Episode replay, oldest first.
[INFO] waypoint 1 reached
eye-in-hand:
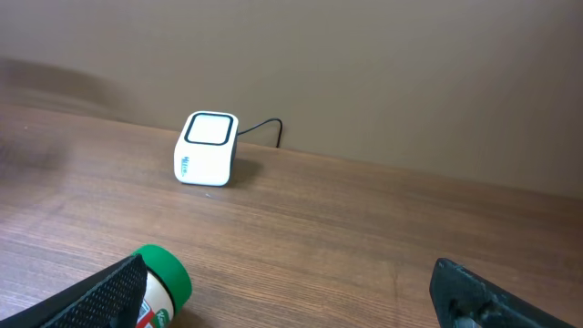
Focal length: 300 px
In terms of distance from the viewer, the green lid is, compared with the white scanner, closer.
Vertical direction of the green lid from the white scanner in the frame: down
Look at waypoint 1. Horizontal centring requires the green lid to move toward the right.
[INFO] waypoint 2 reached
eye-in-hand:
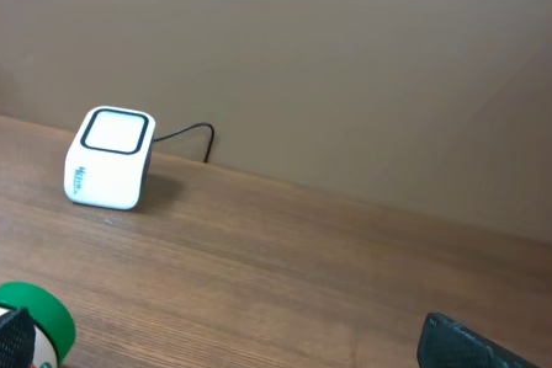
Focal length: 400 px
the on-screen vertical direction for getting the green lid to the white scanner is up
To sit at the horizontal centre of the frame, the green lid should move right.
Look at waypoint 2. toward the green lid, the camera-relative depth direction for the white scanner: closer
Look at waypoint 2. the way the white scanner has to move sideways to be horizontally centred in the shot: right.
